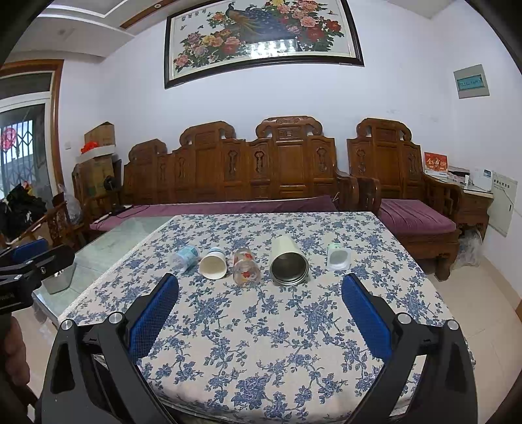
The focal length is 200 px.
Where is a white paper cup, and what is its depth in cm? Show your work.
Position in the image: (212, 265)
Opposite edges: (199, 263), (226, 263)
Span in the image = 226 − 199 = 27 px
Real span ≈ 6.9 cm
Distance = focal length × real span / span in the image = 200 × 6.9 / 27 = 51.1 cm
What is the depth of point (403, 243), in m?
0.87
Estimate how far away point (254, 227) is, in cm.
80.0
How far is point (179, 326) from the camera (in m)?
0.35
